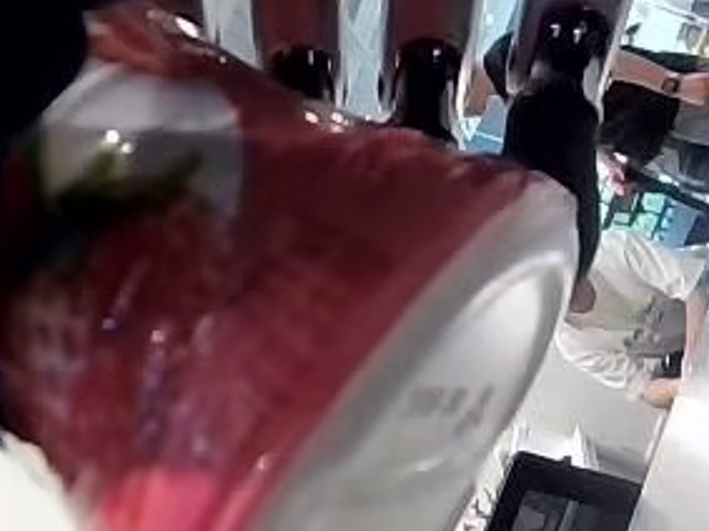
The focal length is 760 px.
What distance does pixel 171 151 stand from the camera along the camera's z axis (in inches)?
3.01

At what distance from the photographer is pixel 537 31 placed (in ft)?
0.42

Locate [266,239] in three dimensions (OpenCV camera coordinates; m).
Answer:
(-0.008, -0.003, 0.072)

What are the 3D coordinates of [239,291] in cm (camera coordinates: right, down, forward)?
(-1.1, 0.2, 7.0)

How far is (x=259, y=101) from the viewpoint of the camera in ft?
0.27

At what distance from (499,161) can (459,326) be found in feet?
0.06

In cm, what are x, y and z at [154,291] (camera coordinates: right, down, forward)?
(-1.9, 0.2, 7.1)

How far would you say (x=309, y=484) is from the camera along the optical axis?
2.60 inches

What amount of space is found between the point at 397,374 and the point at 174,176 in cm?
2.9

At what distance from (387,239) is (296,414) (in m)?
0.02

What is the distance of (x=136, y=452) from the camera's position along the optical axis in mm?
69

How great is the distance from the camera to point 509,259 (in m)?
0.08

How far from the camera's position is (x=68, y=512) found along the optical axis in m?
0.08

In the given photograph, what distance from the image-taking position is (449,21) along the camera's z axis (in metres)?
0.14

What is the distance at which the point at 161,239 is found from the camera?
0.07 meters

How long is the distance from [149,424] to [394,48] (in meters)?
0.10

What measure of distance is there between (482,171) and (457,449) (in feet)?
0.12
